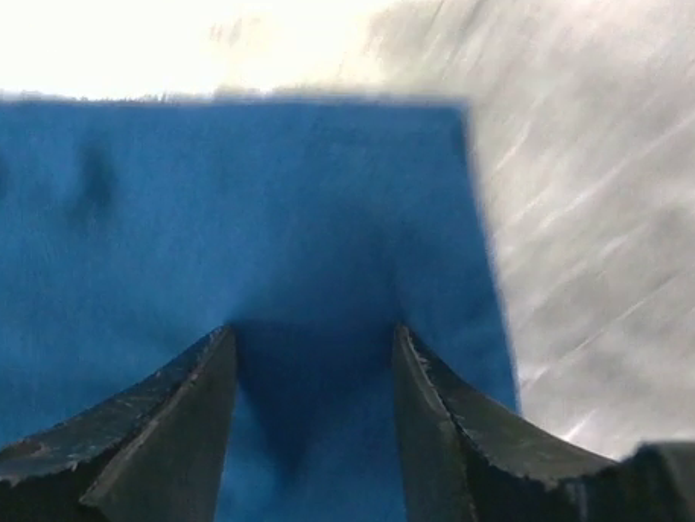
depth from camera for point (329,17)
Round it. Around 12 centimetres.
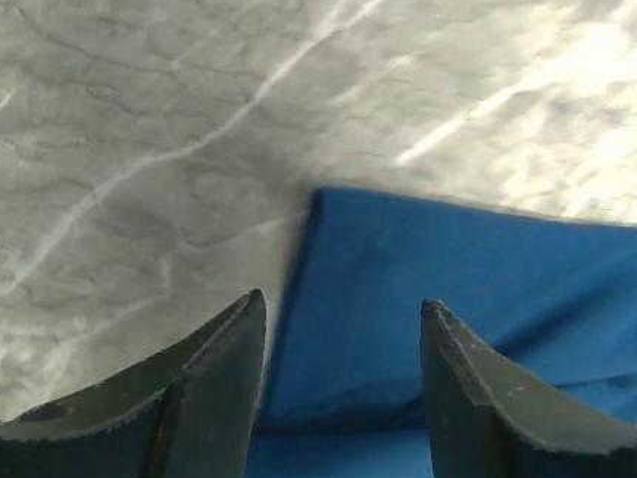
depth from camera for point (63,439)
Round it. Around 6 centimetres.
